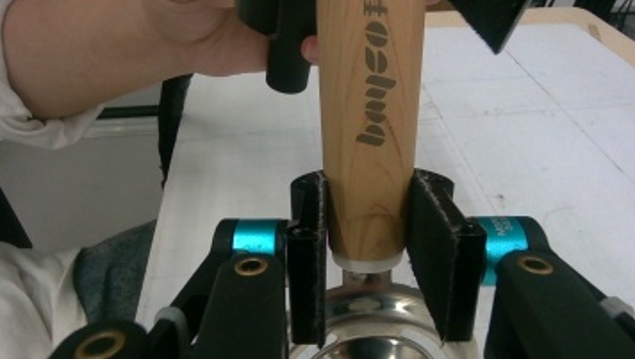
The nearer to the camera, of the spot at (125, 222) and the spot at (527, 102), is the spot at (527, 102).
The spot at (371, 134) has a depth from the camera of 9 centimeters.
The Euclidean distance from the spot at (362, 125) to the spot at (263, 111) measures 31 centimeters.
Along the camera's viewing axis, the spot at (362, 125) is 9 centimeters out.
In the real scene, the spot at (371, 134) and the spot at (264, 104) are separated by 32 centimeters, point to point.
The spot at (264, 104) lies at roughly 40 centimeters from the camera.
